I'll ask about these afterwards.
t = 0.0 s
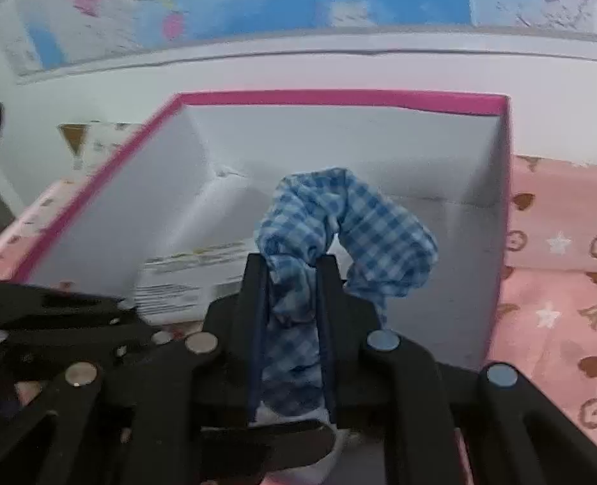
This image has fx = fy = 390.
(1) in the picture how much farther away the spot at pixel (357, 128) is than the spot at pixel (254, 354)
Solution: ~8.0 inches.
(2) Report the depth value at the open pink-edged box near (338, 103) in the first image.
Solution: ~10.9 inches.
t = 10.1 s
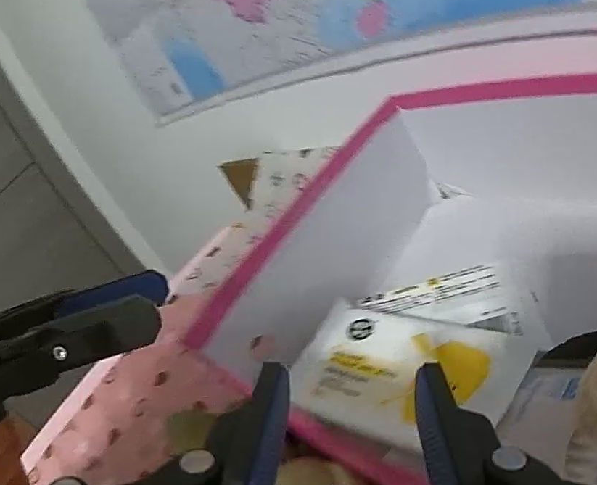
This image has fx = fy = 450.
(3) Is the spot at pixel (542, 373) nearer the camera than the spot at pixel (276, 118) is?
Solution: Yes.
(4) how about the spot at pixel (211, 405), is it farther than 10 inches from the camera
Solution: Yes.
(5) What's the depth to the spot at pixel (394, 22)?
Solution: ~12.5 inches.
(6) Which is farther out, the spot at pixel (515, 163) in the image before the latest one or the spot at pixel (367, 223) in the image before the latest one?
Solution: The spot at pixel (515, 163) in the image before the latest one.
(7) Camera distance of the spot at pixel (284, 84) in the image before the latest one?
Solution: ~12.9 inches.
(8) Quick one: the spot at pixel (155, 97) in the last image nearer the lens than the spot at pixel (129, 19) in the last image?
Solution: No.
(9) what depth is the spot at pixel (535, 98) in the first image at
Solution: ~9.1 inches.
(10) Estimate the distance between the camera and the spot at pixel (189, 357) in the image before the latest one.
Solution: ~3.0 inches.
